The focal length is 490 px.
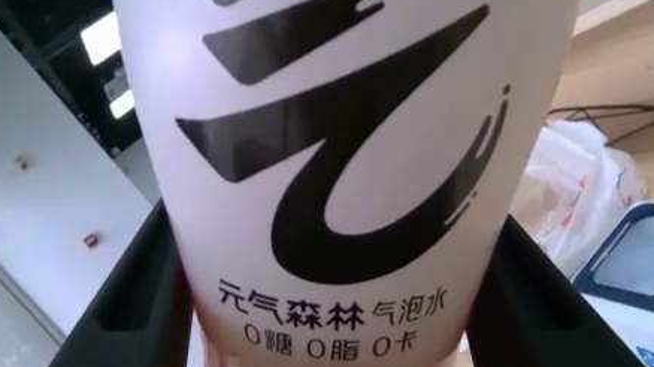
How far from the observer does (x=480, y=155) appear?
70 mm

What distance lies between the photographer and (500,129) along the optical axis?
6.9 cm

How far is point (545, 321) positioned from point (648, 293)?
0.312 metres

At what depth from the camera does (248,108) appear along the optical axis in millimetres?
62

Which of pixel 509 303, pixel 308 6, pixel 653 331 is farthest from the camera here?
pixel 653 331

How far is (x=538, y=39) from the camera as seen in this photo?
0.065 meters

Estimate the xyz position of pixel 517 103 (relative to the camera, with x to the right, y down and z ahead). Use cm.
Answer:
(2.6, -1.1, 6.8)

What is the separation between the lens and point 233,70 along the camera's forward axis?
0.199ft

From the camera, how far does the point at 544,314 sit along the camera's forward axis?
8.7 centimetres

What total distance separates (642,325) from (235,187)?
1.139ft

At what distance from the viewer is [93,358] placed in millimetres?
71

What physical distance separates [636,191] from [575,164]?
8.5cm

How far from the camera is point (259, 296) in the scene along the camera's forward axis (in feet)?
0.257

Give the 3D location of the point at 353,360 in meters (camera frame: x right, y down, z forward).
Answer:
(0.004, 0.031, 0.084)

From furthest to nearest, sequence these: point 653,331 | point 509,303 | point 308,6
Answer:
point 653,331 > point 509,303 > point 308,6

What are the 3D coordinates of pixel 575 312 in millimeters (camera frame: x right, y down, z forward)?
(41, 22, 84)

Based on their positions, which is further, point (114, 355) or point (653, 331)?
point (653, 331)

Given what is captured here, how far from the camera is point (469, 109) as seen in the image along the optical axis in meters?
0.065

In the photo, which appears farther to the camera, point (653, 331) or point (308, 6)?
point (653, 331)

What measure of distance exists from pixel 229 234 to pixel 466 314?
0.158 feet

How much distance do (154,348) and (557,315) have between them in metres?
0.068
